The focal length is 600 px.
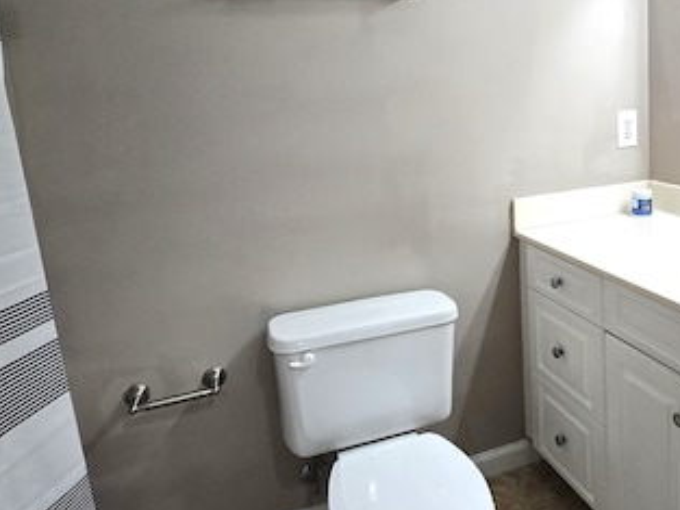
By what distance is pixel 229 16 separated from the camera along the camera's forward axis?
4.85 feet

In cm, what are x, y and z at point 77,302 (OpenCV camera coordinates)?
(-60, 10, 160)

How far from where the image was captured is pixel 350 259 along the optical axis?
1.70 m

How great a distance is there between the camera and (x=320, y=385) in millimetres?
1567

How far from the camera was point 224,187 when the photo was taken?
159cm

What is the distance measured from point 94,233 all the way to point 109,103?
31cm

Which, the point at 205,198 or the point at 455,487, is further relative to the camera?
the point at 205,198

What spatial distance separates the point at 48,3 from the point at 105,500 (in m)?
1.21

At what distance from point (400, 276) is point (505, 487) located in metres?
0.78

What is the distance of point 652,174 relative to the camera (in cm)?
185

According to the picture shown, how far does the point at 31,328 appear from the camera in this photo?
142 centimetres

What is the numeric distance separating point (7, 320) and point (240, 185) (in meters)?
0.55

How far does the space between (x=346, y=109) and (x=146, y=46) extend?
50cm

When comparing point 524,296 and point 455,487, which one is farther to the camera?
point 524,296

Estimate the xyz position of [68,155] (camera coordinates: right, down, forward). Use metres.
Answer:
(-0.61, -0.24, 1.50)

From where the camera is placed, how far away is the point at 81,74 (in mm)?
1456

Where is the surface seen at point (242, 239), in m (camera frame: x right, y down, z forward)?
(-0.24, -0.05, 1.63)

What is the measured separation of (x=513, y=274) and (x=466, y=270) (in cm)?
17

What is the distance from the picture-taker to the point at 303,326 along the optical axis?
1575 millimetres

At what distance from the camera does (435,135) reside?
166 cm
